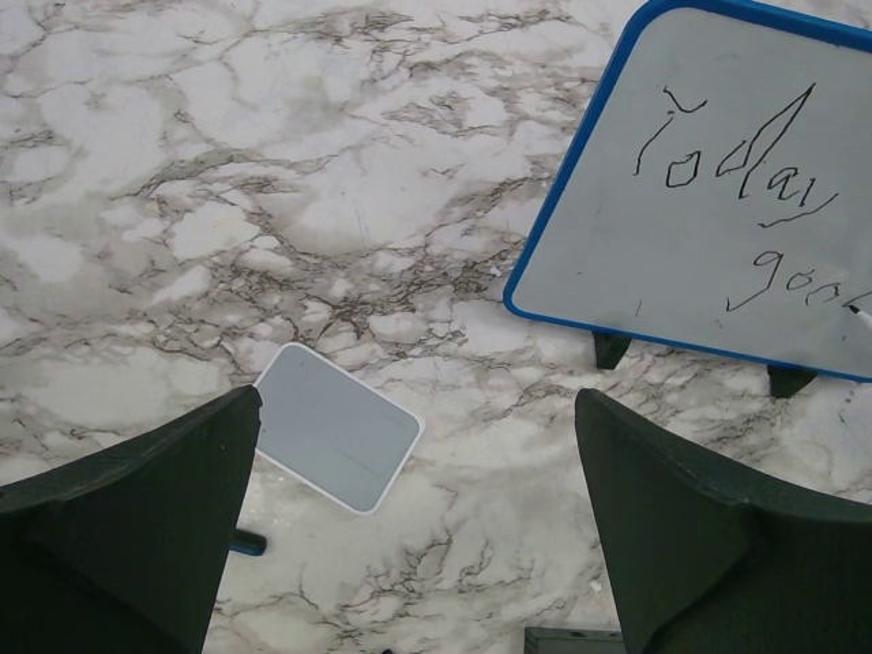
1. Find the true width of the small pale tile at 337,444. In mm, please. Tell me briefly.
roughly 67 mm
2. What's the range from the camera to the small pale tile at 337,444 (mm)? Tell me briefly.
Around 321 mm.
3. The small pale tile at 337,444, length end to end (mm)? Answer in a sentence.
It comes to about 102 mm.
